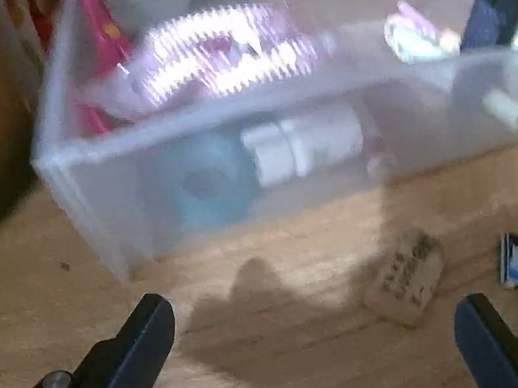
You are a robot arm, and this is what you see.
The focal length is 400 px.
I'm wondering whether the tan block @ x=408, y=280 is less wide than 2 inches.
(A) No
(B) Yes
B

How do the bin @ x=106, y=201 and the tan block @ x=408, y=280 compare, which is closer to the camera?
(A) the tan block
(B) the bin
B

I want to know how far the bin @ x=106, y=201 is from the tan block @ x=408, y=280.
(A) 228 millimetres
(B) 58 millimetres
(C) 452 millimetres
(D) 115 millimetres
D

